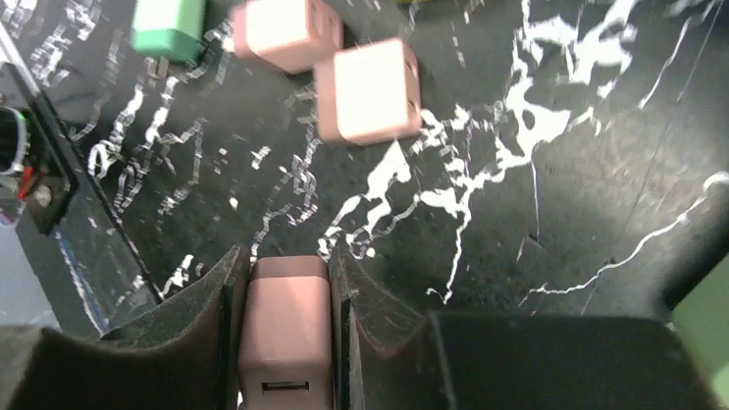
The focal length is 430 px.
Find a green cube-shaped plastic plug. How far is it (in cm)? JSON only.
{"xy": [167, 28], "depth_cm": 27.0}
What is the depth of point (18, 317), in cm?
42.5
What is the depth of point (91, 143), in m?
0.361
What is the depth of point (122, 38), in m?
0.341
